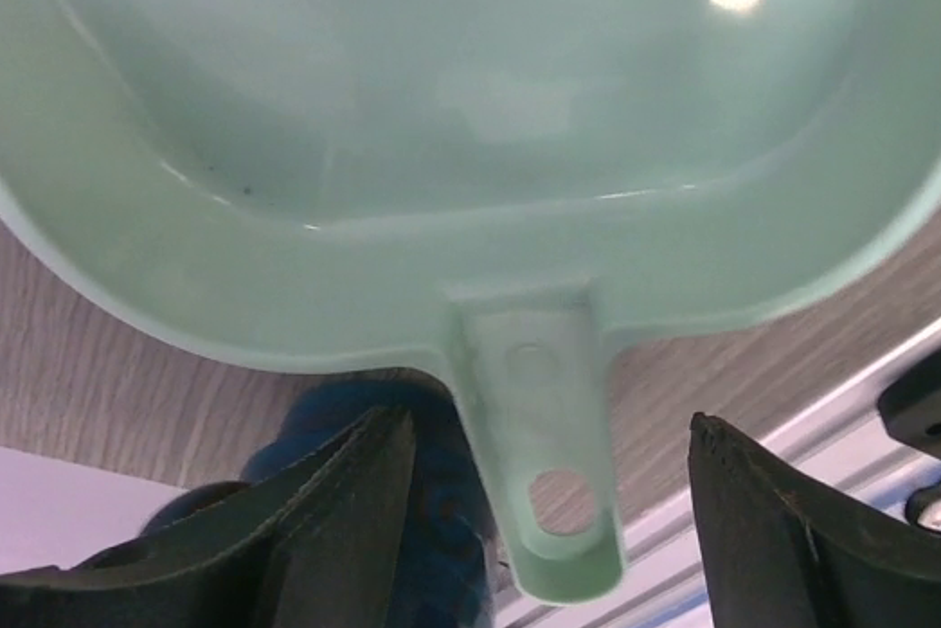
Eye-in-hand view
- How long is a straight line from the fingertips to the dustpan at (493,98)? (in centimetres)
- Approx. 6.6 cm
